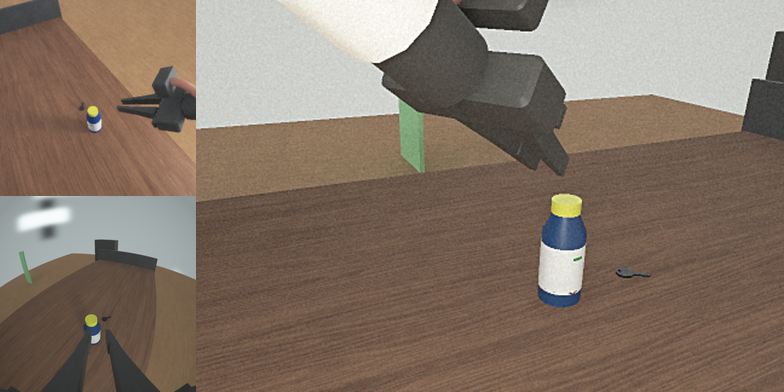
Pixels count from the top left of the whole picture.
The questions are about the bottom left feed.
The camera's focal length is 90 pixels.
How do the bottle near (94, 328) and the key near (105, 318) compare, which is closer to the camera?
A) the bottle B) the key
A

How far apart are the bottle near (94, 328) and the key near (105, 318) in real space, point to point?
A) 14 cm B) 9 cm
A

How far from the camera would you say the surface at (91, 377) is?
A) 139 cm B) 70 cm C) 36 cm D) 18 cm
D

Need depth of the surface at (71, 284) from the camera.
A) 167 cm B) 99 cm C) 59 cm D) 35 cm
C

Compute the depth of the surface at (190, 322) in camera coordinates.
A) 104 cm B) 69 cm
A

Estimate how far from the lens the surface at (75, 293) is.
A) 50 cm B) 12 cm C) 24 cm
A

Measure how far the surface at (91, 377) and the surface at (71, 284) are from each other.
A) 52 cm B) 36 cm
A

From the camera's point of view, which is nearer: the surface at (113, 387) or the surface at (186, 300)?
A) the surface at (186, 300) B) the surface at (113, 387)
B

